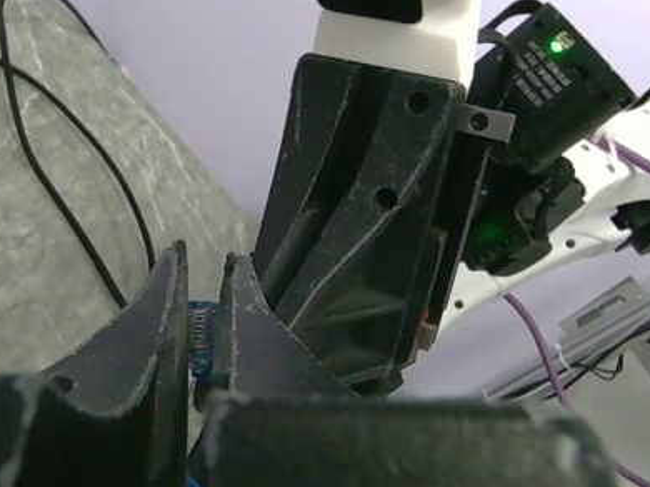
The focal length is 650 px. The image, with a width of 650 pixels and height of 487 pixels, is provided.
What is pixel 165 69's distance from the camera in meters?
0.809

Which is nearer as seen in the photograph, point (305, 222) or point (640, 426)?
point (305, 222)

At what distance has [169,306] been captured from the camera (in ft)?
0.344

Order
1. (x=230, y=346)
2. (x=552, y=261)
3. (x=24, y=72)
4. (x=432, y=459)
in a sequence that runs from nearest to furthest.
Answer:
(x=432, y=459), (x=230, y=346), (x=552, y=261), (x=24, y=72)

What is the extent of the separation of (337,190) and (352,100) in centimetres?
3.1

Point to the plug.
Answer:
[204, 349]

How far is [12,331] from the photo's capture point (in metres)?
0.412

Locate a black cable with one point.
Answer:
[10, 69]

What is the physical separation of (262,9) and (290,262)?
0.636m

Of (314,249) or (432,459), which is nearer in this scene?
(432,459)

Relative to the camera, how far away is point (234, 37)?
783 mm

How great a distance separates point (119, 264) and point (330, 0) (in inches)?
14.99

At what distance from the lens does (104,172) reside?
2.021ft

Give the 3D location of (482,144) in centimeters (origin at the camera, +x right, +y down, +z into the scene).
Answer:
(5.3, -3.4, 22.8)

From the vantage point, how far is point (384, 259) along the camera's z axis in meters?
0.228

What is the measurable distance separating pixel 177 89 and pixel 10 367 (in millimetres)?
505

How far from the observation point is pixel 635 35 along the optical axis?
0.711 meters

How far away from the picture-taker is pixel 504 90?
27.9 centimetres

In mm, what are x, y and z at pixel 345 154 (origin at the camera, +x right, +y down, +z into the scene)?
(7, -30, 223)
